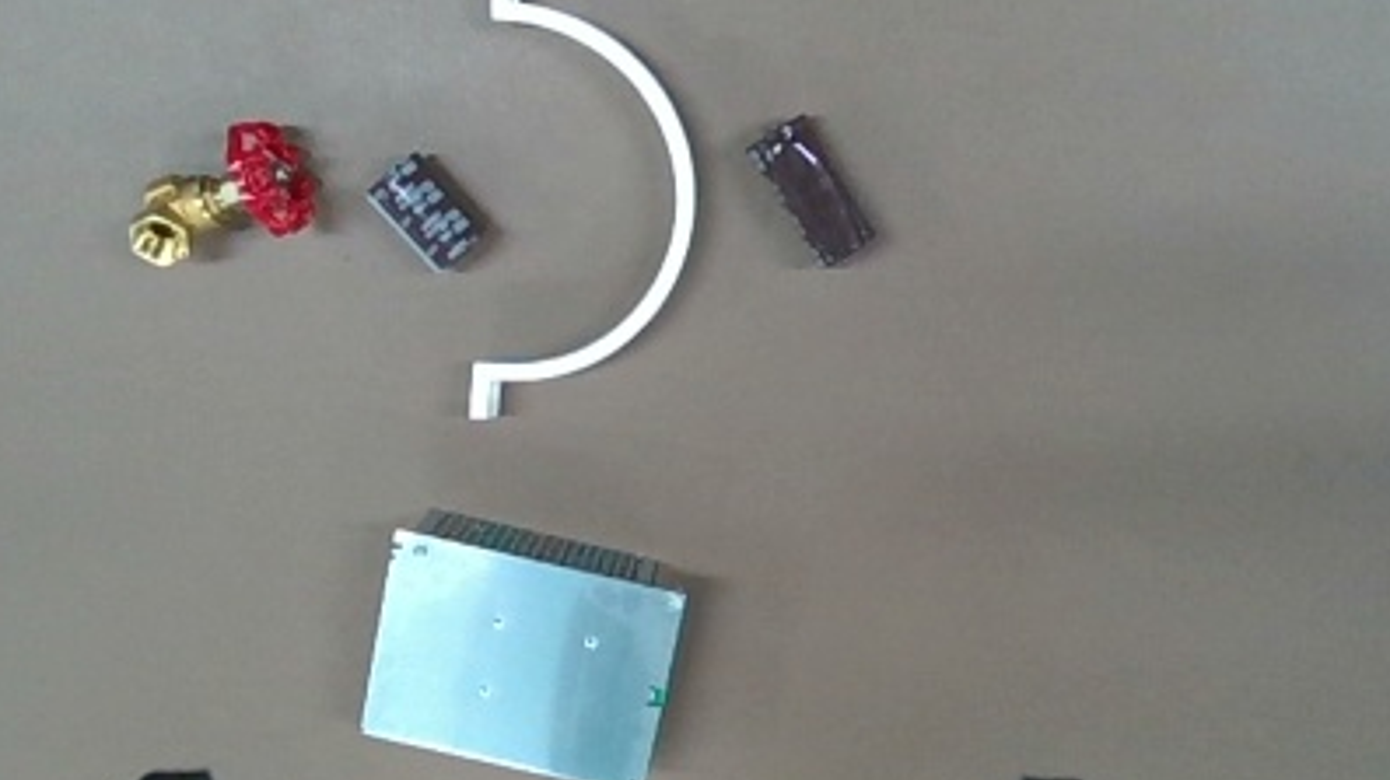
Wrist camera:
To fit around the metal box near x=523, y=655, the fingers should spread 12.8cm.
